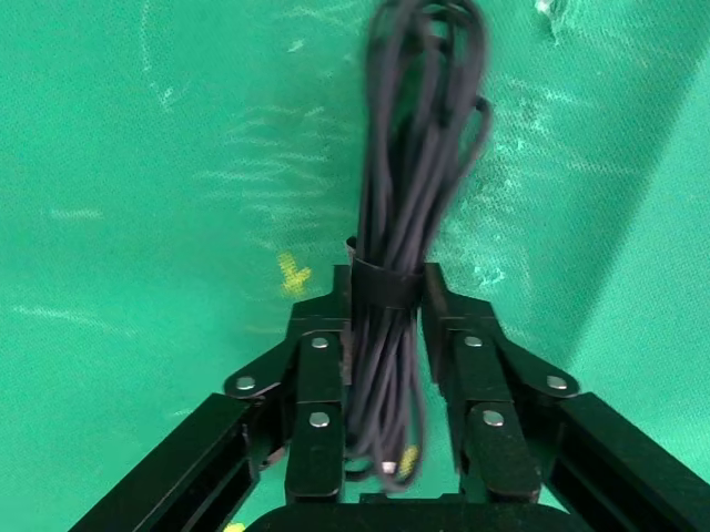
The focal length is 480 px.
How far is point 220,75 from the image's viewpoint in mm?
171

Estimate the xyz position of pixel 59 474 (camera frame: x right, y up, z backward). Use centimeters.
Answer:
(-12.9, -9.1, -20.9)

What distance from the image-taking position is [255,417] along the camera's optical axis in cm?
10.0

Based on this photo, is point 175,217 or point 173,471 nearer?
point 173,471

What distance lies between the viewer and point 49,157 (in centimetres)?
18.0

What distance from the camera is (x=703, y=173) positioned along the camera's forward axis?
172 mm

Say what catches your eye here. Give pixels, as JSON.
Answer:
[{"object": "data cable", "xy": [413, 165]}]

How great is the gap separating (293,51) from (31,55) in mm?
93

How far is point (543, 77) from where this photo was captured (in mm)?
167

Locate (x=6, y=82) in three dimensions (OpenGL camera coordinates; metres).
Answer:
(-0.125, 0.066, -0.174)

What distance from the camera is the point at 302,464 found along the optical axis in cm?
8.3

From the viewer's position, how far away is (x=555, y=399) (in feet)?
0.332

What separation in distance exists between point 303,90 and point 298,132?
0.015 metres

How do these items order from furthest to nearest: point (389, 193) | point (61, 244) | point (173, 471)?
point (61, 244)
point (389, 193)
point (173, 471)

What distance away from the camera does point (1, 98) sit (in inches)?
6.91

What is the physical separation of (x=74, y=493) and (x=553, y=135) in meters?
0.247

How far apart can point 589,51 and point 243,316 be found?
158 mm
